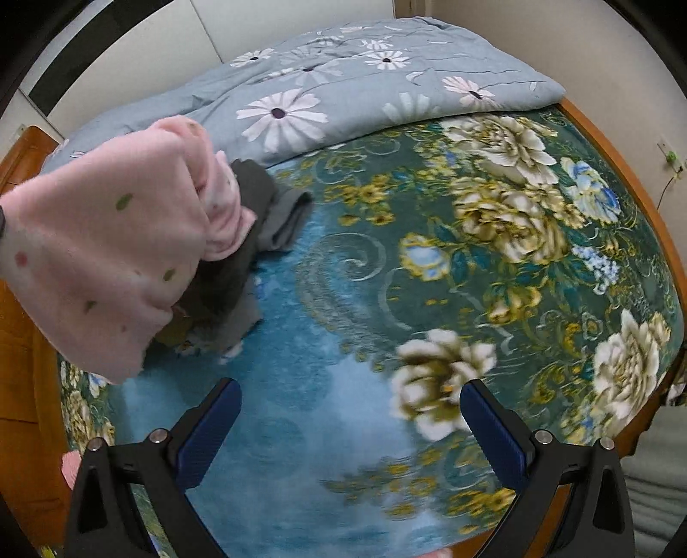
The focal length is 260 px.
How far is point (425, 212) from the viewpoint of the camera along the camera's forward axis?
16.80 inches

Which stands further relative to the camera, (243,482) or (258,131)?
(258,131)

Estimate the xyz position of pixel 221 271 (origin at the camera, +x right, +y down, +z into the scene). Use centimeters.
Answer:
(-19.6, -3.4, 38.8)

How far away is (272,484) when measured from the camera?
13.37 inches

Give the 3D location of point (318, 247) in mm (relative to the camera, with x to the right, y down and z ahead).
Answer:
(-43, -78, 441)

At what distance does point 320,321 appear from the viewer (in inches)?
16.04

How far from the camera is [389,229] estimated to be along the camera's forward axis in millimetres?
430

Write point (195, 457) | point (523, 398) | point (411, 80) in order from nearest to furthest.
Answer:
point (195, 457) < point (523, 398) < point (411, 80)

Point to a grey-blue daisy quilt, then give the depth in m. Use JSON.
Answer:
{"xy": [343, 89], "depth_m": 0.464}

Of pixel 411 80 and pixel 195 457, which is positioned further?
pixel 411 80

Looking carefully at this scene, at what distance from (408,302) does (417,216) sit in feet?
0.501

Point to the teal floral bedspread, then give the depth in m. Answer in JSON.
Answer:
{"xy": [472, 240], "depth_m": 0.396}

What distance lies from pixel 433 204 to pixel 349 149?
21.0 cm

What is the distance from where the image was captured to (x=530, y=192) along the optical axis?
40.0cm

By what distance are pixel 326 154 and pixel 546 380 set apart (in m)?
0.586

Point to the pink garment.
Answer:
[107,257]

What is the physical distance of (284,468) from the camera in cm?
34.8

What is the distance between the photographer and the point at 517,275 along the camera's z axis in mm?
365

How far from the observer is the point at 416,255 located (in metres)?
0.410

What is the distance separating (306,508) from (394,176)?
1.988ft
